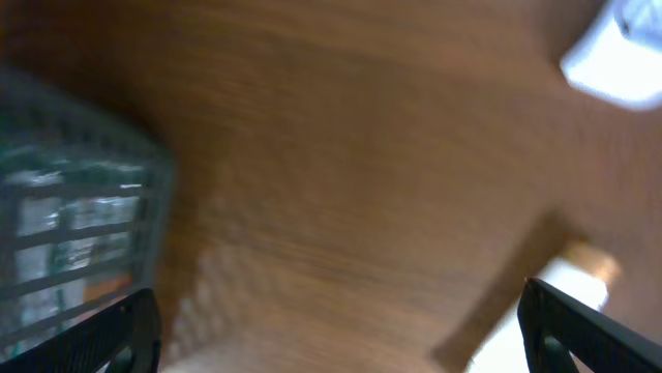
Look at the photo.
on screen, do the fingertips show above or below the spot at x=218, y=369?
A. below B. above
B. above
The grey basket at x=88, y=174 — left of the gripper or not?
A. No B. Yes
B. Yes
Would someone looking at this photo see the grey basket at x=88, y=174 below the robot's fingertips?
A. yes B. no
B. no
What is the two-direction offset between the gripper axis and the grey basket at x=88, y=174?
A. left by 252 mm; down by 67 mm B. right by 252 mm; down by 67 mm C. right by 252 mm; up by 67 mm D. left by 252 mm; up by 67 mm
A. left by 252 mm; down by 67 mm
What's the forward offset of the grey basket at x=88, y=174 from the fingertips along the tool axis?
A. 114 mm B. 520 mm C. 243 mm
C. 243 mm
